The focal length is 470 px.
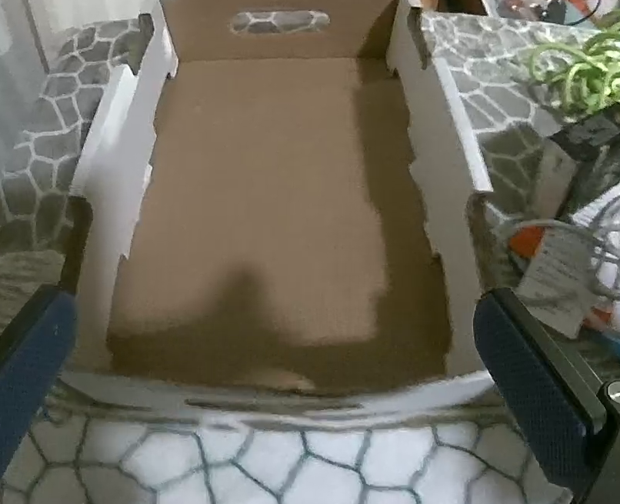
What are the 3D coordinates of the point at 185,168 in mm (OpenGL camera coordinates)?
(-75, 49, -274)

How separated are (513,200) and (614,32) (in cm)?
17.8

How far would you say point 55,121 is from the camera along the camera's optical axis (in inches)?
11.75

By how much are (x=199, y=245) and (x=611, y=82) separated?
0.322m

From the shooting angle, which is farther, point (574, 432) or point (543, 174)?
point (543, 174)

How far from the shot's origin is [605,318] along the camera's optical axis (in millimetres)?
220

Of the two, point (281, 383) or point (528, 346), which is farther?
point (281, 383)

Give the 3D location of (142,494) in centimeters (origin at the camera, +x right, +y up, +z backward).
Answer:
(-7.1, -11.4, -18.6)

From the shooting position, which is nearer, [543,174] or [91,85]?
[543,174]

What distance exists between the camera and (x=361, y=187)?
0.271 m

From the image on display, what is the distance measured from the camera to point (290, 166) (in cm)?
27.7

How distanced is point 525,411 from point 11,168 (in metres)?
0.324

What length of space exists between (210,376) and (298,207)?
0.105m

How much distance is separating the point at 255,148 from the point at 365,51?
0.120 metres

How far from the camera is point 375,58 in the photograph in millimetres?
328

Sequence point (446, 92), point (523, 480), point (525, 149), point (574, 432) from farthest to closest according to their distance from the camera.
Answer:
point (525, 149)
point (446, 92)
point (523, 480)
point (574, 432)

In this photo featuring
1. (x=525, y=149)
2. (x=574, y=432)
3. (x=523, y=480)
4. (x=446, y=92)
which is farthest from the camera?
(x=525, y=149)

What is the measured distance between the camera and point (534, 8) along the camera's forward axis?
66.1cm

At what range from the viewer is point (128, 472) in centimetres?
19.0

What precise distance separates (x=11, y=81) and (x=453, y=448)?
467mm

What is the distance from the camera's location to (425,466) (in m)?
0.197

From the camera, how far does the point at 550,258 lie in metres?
0.238

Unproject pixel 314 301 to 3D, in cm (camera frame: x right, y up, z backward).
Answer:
(0.2, -2.5, -23.6)
